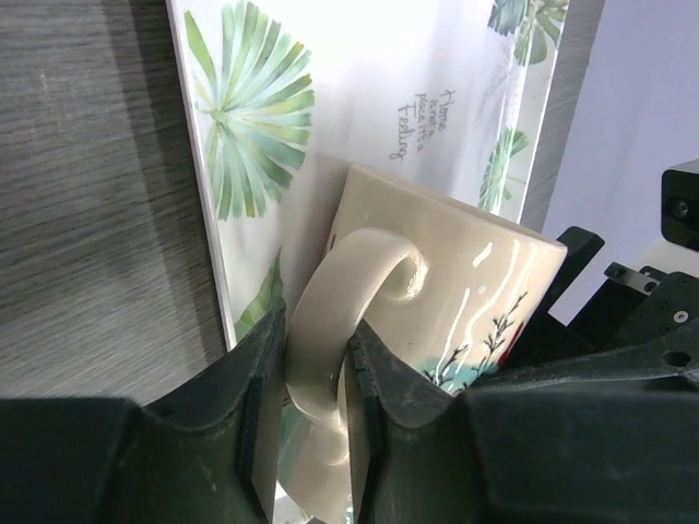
<question>Do you think pixel (636, 168) or pixel (169, 109) is closer to the camera?</question>
<answer>pixel (169, 109)</answer>
<question>Pick the nearer of pixel (581, 468) and pixel (109, 168).</question>
<answer>pixel (581, 468)</answer>
<question>need distance pixel (169, 109) to pixel (284, 355)
Give it in cm. Number only.</question>
<answer>8.2</answer>
<question>Is the distance from the camera to pixel (311, 266) smaller than the distance from the camera to pixel (192, 405)? (Y/N)</question>
<answer>N.</answer>
<question>Tell me if pixel (284, 355) is beyond 10 centimetres from the camera. (Y/N)</question>
<answer>Y.</answer>
<question>From pixel (581, 468), how far is pixel (192, 405) (cm)? Number only.</question>
<answer>5.9</answer>
<question>If you stretched a string from pixel (311, 266) straight to pixel (109, 168), how long would it be (cm)? Number only.</question>
<answer>10.4</answer>
